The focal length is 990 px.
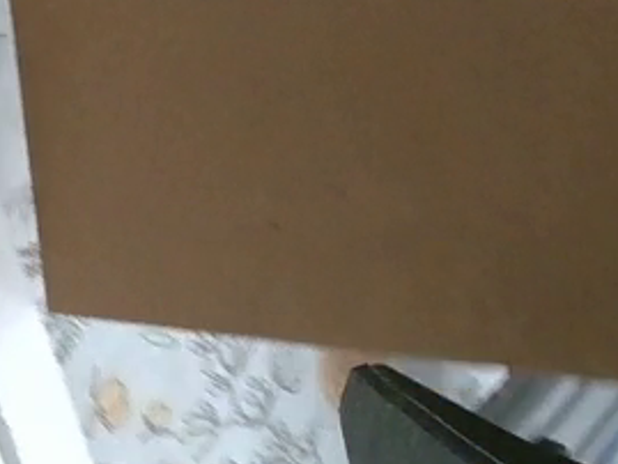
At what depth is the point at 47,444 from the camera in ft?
0.72

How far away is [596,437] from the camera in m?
0.49

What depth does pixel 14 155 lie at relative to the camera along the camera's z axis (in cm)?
22.4

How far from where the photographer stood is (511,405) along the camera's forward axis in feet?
1.41

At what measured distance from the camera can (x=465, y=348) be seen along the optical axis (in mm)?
162

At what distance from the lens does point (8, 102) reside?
221 mm

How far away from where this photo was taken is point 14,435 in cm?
21.3

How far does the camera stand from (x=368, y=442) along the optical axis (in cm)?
14.1
